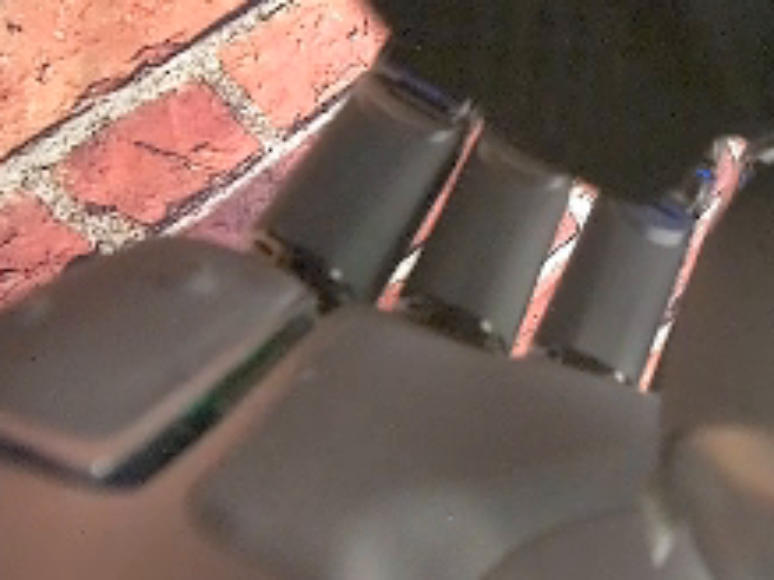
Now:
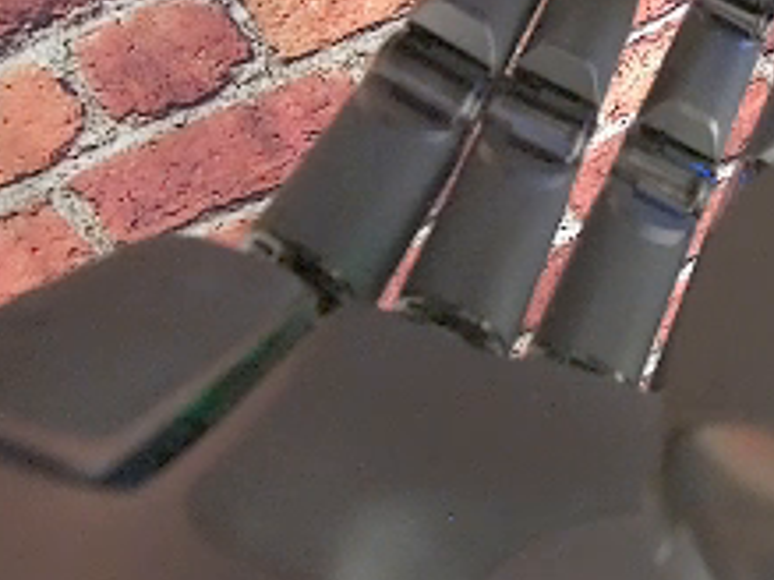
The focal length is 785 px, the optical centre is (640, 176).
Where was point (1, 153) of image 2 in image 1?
out of view
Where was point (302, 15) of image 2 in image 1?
out of view
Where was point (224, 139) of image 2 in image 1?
out of view
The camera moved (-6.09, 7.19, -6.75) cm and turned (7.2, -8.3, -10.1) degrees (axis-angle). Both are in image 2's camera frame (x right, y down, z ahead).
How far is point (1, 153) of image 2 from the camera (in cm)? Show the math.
Match in image 1: out of view, so can't triangulate
Depth by eye ≈ 46.2 cm
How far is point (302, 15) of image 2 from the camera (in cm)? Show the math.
Match in image 1: out of view, so can't triangulate
Depth by eye ≈ 48.2 cm
